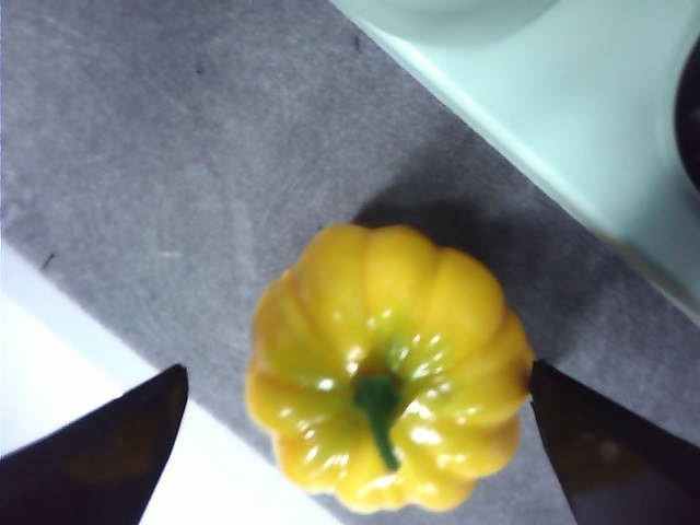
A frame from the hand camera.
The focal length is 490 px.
The camera's distance to pixel [341, 97] comes out to 16 cm.
Measured from the camera, pixel [580, 214] is 11 cm away.
The vector from pixel [108, 329] to pixel [299, 177] has a length of 10 cm.
Pixel [34, 79] sits 18 cm from the camera.
The z-distance from the camera to pixel [299, 177] is 17 cm.
The actual distance between pixel [419, 22] and pixel [341, 97] is close to 7 cm.
The direct distance between pixel [34, 79] and pixel [580, 214] works out to 19 cm.
